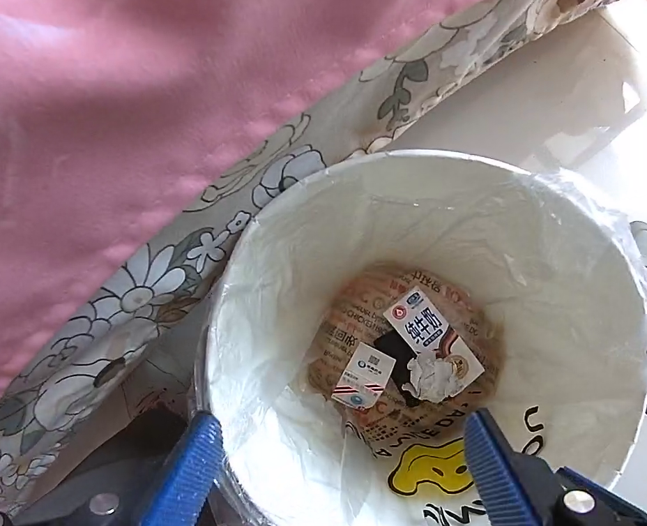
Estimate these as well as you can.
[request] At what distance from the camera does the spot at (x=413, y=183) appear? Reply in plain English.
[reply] I'd say 24.0 cm.
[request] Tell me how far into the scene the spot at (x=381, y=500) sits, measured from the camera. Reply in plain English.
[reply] I'd estimate 27.9 cm.
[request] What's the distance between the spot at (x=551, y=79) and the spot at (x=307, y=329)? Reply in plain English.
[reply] About 49.9 cm.
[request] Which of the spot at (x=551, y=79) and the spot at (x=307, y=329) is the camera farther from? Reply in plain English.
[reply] The farther one is the spot at (x=551, y=79).
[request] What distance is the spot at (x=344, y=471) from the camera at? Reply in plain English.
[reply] Around 29.2 cm.
